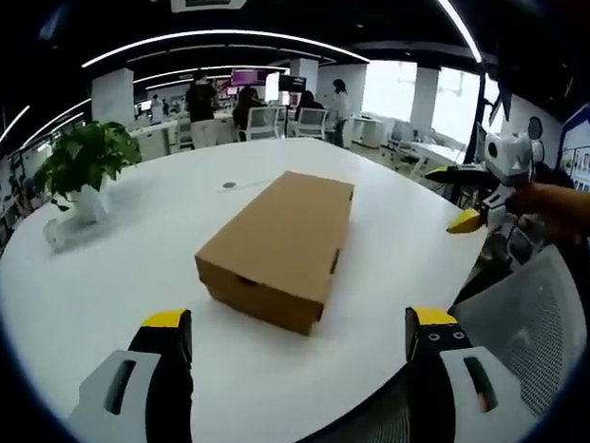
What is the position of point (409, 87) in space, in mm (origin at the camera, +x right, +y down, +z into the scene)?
(2875, -3409, 3659)

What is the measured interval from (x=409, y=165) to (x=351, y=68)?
399.6 cm

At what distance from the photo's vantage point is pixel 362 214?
0.481 m

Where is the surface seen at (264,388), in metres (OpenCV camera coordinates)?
(-0.036, 0.188, 0.167)

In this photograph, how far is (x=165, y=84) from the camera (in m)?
4.365

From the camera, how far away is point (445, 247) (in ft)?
1.255

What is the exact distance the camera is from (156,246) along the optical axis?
34.1 cm

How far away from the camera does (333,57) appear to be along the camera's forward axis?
15.950 ft

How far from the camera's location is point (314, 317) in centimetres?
19.4

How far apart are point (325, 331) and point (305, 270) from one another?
10.1cm

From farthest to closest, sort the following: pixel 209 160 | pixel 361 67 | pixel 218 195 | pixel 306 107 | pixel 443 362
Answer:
pixel 361 67 → pixel 306 107 → pixel 209 160 → pixel 218 195 → pixel 443 362

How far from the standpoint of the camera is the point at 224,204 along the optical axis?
0.485 metres

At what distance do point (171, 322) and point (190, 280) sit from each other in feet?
0.772

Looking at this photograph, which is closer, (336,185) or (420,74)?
(336,185)

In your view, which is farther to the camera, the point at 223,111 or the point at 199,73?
the point at 223,111

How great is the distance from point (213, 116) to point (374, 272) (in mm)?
2898

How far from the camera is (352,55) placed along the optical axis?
420.0 cm

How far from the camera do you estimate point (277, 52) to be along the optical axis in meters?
4.705

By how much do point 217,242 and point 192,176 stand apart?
524 mm

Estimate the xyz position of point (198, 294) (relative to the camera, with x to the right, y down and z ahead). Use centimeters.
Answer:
(-14.9, 11.1, 26.8)

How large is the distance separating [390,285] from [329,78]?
752.2 centimetres

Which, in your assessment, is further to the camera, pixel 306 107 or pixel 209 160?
pixel 306 107

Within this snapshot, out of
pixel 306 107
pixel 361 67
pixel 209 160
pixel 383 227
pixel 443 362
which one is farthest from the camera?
pixel 361 67
